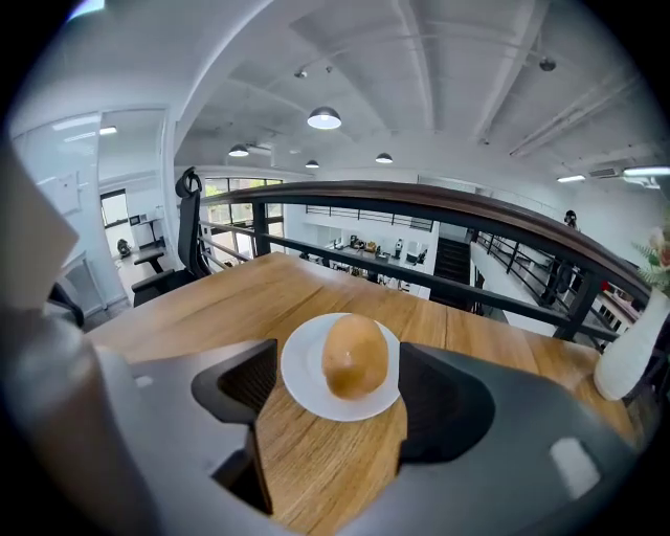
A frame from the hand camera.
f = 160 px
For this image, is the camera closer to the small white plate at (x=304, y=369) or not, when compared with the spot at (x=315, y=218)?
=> yes
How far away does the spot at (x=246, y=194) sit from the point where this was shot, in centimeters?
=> Roughly 67.9 centimeters from the viewpoint.
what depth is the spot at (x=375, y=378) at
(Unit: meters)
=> That's 0.126 meters.
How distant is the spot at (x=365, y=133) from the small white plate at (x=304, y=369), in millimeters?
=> I'd say 6558 millimeters.
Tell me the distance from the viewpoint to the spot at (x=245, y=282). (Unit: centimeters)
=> 34.6 centimeters.
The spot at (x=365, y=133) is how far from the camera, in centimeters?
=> Looks like 455.7 centimeters.
